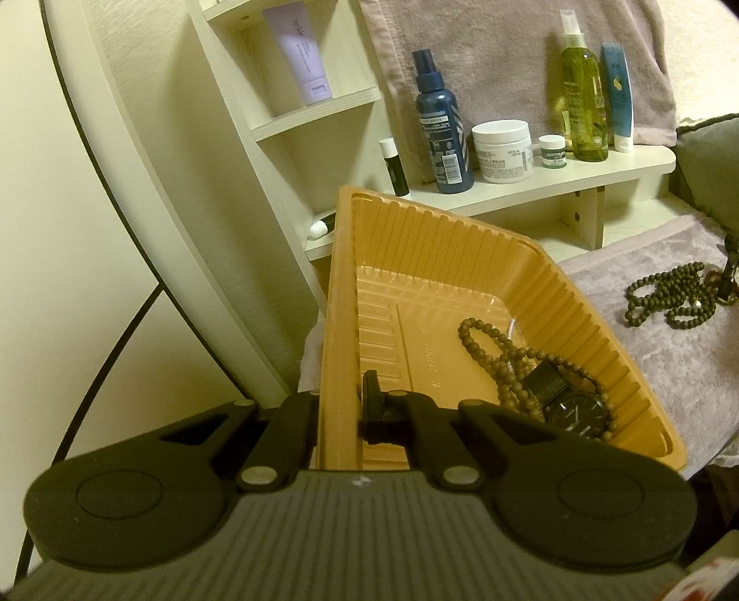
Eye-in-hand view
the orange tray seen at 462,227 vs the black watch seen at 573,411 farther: the orange tray
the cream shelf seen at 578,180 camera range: 28.6 centimeters
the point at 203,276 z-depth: 41.4 centimeters
